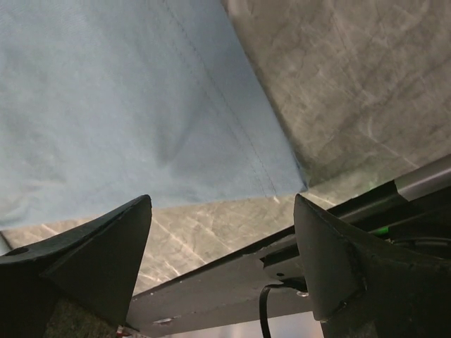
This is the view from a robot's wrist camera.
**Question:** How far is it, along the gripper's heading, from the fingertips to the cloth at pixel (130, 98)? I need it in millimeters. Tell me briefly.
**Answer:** The cloth is 26 mm ahead.

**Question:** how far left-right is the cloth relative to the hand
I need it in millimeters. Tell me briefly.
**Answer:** 42 mm left.

